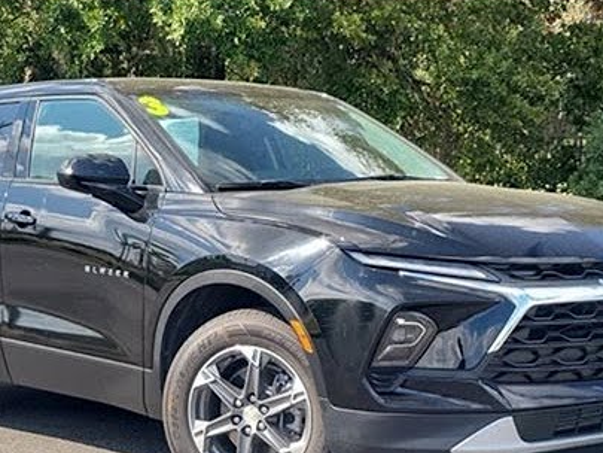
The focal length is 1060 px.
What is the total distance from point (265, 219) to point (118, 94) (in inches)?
46.8

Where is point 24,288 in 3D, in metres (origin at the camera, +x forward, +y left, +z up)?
(4.80, 1.27, -0.28)

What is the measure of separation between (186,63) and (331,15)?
1.21 meters

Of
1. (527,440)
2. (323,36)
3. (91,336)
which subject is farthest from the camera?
(323,36)

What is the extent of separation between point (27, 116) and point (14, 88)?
256 millimetres

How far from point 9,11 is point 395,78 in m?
4.33

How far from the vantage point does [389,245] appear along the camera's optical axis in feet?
12.6

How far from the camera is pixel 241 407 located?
13.5ft

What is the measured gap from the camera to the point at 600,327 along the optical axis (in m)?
3.95

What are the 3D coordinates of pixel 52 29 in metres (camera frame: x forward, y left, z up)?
(6.76, 1.60, 1.27)

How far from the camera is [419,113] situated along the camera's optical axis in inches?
372

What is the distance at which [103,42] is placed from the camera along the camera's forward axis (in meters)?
7.29

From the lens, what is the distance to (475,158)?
982cm

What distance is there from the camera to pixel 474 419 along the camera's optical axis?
376 cm

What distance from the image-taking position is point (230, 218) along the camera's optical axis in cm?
423

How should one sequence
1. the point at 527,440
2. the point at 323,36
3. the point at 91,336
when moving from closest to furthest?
1. the point at 527,440
2. the point at 91,336
3. the point at 323,36

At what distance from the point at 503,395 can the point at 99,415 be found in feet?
8.39

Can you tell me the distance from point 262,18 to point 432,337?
380 cm

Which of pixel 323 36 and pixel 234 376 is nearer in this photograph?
pixel 234 376

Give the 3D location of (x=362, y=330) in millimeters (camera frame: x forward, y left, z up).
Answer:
(3766, -217, -368)

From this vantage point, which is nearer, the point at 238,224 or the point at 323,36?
the point at 238,224

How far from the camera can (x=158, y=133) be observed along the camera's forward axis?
184 inches
